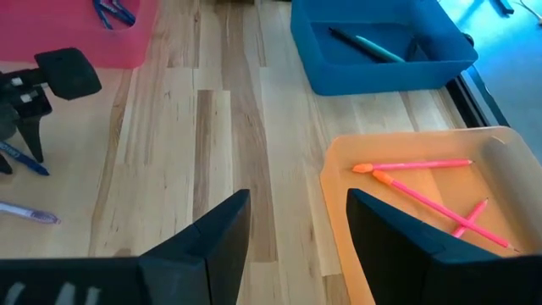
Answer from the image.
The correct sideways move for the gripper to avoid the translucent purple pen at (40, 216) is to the right.
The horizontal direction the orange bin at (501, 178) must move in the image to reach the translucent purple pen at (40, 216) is left.
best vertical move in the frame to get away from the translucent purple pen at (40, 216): up
